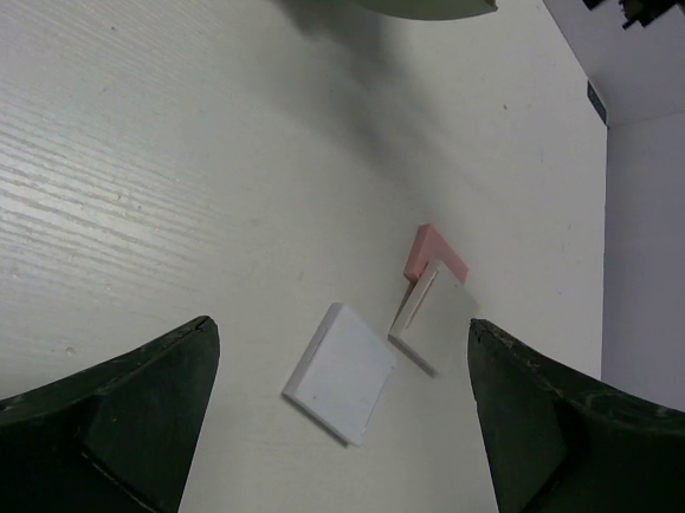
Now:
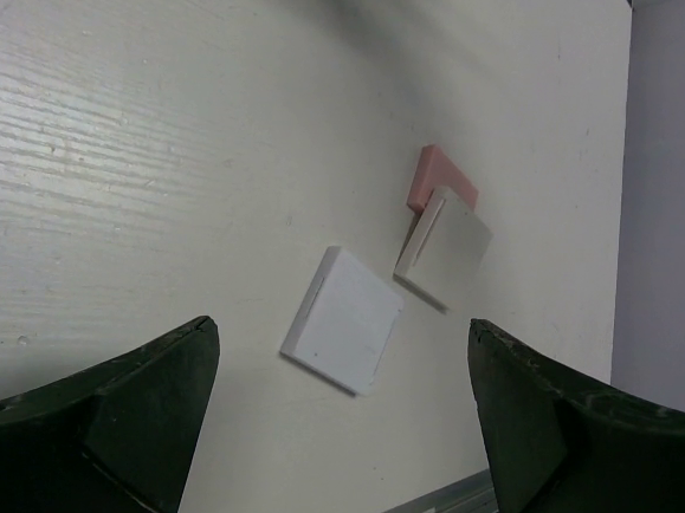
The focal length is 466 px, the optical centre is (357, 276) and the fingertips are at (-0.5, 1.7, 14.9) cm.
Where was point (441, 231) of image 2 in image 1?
[433, 299]
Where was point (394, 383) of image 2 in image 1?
[385, 438]
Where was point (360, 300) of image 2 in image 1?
[357, 354]
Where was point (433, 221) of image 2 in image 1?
[426, 289]
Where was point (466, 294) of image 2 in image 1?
[454, 362]
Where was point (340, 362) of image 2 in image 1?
[336, 409]
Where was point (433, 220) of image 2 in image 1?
[426, 288]
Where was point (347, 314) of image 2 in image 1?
[345, 365]
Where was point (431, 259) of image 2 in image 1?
[423, 324]
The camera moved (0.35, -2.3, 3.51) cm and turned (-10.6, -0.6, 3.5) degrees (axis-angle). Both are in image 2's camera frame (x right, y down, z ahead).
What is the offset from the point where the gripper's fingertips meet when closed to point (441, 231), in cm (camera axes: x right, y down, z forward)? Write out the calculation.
Same point in image 1: (433, 299)
Lens distortion: small
Without the rotation = (433, 299) rotated by (10.6, 0.6, -3.5) degrees = (437, 207)
Parallax in y = 207 − 231 = -24 px
Pixels from centre = 207 − 276 = -69 px
Depth = (focal length × move down − pixels from centre × move ahead) / parallax = (466 × (-2.3) − (-69) × 3.51) / (-24) = (-1071.8 − (-242.19)) / (-24) = -829.61 / (-24) = 34.6 cm
Right of the camera = (x − centre x) × depth / focal length = (441 − 357) × 34.6 / 466 = 6.2 cm
Down from the camera = (y − centre y) × depth / focal length = (231 − 276) × 34.6 / 466 = -3.3 cm
From the fingertips = (right, down, depth) − fingertips = (6.2, -3.3, 34.6) − (-0.5, 1.7, 14.9) = (6.7, -5.0, 19.7) cm
Would the fingertips close on that exact spot? no
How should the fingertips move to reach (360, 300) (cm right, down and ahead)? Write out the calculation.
Same point in image 1: (357, 354)
Lens distortion: small
Without the rotation = (357, 354) rotated by (10.6, 0.6, -3.5) degrees = (364, 267)
Parallax in y = 267 − 300 = -33 px
Pixels from centre = 267 − 276 = -9 px
Depth = (focal length × move down − pixels from centre × move ahead) / parallax = (466 × (-2.3) − (-9) × 3.51) / (-33) = (-1071.8 − (-31.59)) / (-33) = -1040.21 / (-33) = 31.5 cm
Right of the camera = (x − centre x) × depth / focal length = (360 − 357) × 31.5 / 466 = 0.2 cm
Down from the camera = (y − centre y) × depth / focal length = (300 − 276) × 31.5 / 466 = 1.6 cm
From the fingertips = (right, down, depth) − fingertips = (0.2, 1.6, 31.5) − (-0.5, 1.7, 14.9) = (0.7, -0.1, 16.6) cm
Would the fingertips close on that exact spot? no
